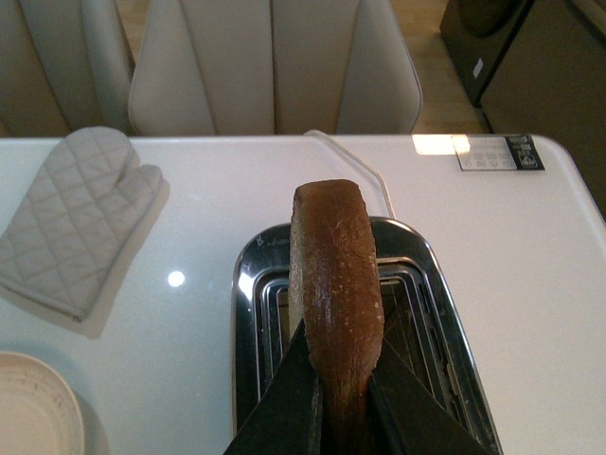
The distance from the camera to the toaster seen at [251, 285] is 26.3 centimeters.
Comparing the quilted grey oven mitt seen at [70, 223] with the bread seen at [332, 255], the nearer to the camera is the bread.
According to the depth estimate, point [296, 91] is 71.3 centimeters from the camera.
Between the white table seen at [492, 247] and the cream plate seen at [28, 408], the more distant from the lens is the white table.
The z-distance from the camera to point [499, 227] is 52.7 centimeters.
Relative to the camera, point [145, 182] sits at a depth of 50.7 centimeters.
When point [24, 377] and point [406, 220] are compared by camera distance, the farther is point [406, 220].
